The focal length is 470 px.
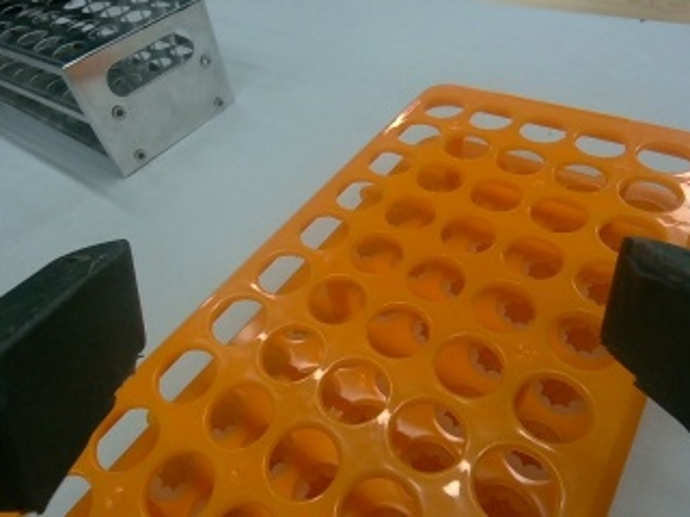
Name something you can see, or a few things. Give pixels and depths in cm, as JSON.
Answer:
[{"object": "orange rack", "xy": [464, 324], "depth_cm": 13.6}]

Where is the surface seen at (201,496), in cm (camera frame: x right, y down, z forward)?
(-3.6, 5.9, 11.5)

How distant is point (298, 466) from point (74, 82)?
240 millimetres

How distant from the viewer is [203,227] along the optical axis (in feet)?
0.84

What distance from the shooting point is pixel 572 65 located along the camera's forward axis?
12.38 inches

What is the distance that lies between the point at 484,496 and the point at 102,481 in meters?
0.10

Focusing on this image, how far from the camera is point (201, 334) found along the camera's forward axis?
0.481 feet

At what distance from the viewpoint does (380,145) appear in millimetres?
201

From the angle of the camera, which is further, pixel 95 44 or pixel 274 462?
pixel 95 44

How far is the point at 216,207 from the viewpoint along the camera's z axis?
0.27m

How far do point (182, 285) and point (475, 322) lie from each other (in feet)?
0.49

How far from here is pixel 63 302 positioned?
2.60 inches

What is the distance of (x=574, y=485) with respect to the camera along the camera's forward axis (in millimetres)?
104

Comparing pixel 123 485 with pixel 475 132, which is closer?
pixel 123 485

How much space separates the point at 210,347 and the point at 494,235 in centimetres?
9.9

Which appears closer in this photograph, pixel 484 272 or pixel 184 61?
pixel 484 272

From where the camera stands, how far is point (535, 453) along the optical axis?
110mm

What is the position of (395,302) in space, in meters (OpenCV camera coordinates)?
(0.015, 0.014, 0.144)
